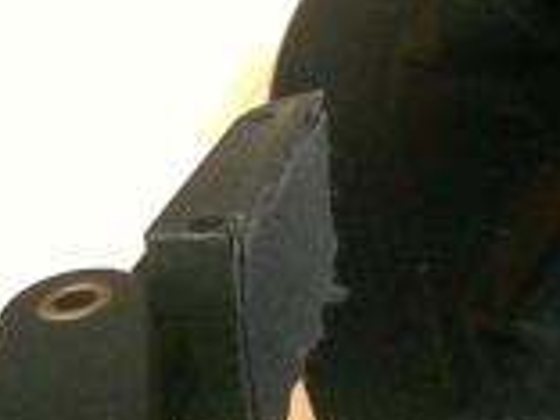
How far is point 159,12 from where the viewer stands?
46.9 cm

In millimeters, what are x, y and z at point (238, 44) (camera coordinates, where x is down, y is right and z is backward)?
(-95, -22, -455)

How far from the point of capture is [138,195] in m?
0.447

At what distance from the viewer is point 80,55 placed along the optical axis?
47.0 cm

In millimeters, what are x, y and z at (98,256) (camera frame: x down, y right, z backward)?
(23, -91, -444)

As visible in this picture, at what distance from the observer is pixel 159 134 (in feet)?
1.482

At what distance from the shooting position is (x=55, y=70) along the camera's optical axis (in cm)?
47.1

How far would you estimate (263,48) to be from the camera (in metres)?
0.452

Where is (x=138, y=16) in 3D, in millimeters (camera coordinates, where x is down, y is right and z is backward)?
(-113, -80, -470)

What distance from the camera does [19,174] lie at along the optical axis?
18.15 inches

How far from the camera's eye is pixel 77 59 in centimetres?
47.0

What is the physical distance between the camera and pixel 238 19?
45.9 centimetres
